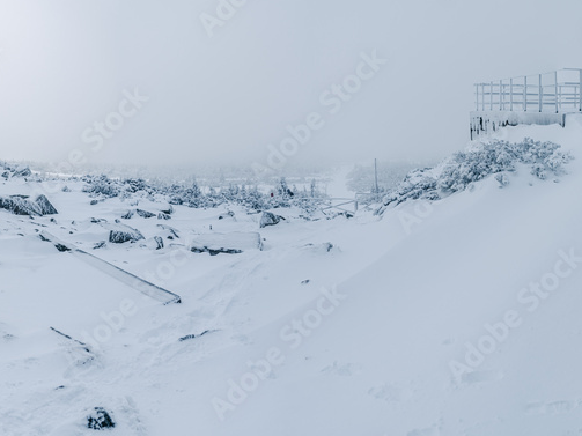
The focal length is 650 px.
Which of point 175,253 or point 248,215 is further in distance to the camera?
point 248,215

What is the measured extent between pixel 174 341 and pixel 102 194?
9546 mm

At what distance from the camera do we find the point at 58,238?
12226mm

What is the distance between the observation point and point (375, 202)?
51.1ft

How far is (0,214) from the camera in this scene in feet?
43.4

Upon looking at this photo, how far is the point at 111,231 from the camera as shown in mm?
13064

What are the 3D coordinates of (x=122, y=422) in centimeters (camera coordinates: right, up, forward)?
(-160, -197, 658)

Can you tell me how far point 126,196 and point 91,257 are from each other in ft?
20.9

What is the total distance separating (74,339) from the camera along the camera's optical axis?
8.25 m

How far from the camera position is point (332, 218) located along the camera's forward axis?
1574 cm

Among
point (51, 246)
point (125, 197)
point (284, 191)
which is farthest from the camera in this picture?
point (284, 191)

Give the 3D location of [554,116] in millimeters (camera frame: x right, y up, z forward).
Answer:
(6607, 2565, 15524)

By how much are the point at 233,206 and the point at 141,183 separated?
4.33 metres

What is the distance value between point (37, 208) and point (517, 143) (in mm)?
10490

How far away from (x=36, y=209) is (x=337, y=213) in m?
6.73

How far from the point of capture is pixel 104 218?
48.1ft

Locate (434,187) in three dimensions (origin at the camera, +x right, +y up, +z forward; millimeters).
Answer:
(3039, 640, 13461)

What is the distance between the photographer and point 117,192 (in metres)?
18.0

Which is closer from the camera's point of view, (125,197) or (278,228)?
(278,228)

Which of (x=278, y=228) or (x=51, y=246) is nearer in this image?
(x=51, y=246)

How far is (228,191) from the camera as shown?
21.7 metres

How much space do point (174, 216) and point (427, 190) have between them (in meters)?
5.99

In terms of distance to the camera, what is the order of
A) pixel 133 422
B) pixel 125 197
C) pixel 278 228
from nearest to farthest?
pixel 133 422, pixel 278 228, pixel 125 197
